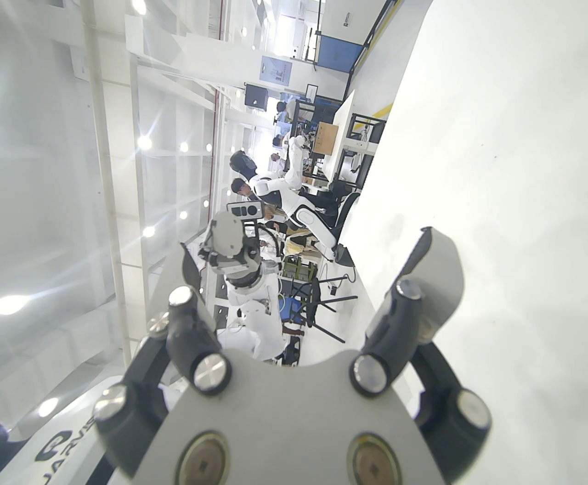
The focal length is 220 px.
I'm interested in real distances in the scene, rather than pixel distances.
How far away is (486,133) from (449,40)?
0.23 metres

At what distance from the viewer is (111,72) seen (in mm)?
2663

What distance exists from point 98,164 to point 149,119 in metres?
1.13

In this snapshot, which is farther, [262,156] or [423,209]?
[262,156]

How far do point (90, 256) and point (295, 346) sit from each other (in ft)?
15.25

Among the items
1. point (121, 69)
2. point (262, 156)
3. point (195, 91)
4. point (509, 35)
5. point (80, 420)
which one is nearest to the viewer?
point (509, 35)

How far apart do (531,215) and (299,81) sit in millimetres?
5273

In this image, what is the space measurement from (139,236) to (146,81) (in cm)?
249.0

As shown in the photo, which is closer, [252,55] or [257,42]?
[252,55]

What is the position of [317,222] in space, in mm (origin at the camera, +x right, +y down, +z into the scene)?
(179, -93, 1877)

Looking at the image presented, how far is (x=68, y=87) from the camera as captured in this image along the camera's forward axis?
2453 millimetres

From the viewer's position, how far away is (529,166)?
0.17 meters

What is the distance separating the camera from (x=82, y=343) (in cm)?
311.9

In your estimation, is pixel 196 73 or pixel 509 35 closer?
pixel 509 35

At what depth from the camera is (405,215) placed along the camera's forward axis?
0.35m

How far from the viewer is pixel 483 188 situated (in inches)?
8.45

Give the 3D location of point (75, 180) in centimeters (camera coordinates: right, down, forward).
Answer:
(-297.2, -68.7, 269.9)

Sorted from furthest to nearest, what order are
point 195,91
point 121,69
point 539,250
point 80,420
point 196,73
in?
point 195,91
point 196,73
point 121,69
point 80,420
point 539,250

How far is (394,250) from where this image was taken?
0.36 m

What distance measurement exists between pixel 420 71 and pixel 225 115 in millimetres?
5765

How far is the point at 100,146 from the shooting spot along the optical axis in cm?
281.3

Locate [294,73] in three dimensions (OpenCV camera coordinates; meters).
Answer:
(-0.078, -3.336, 4.320)

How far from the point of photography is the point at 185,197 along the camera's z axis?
4726 mm
